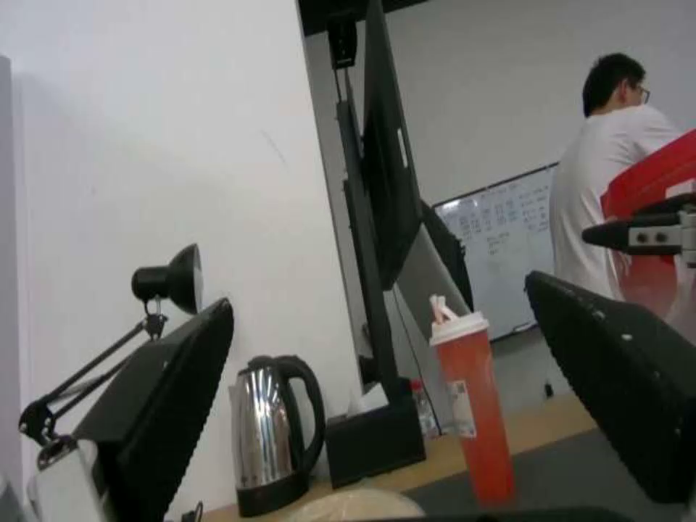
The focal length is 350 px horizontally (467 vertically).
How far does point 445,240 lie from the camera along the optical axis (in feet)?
5.502

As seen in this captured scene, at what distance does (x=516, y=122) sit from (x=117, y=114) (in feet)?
9.459

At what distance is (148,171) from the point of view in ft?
3.136

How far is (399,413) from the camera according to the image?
0.770m

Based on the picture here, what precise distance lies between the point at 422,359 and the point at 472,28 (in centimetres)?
217.7

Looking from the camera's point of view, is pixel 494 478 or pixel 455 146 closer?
pixel 494 478

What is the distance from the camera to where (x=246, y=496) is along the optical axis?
730 mm

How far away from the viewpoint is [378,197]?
109.4 centimetres

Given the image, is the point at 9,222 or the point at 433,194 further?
the point at 433,194

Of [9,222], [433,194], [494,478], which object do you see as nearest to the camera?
[494,478]

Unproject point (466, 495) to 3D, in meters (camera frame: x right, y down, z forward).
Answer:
(0.179, 0.256, 0.518)

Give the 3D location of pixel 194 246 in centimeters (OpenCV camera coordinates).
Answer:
(-33.2, -3.3, 76.2)

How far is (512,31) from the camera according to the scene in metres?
2.981

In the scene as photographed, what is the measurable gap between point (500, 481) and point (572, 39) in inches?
136.46

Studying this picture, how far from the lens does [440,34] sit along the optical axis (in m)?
2.993

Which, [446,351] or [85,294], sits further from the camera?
[85,294]

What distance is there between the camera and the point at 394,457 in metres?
0.756

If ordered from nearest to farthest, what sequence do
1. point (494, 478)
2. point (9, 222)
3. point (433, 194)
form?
1. point (494, 478)
2. point (9, 222)
3. point (433, 194)

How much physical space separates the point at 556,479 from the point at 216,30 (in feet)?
3.677

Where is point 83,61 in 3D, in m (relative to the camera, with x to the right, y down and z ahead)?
(-0.760, -0.446, 0.999)

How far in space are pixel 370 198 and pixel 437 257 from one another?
1.803ft

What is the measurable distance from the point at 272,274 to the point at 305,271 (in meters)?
0.087

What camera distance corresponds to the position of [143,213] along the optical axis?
943 millimetres
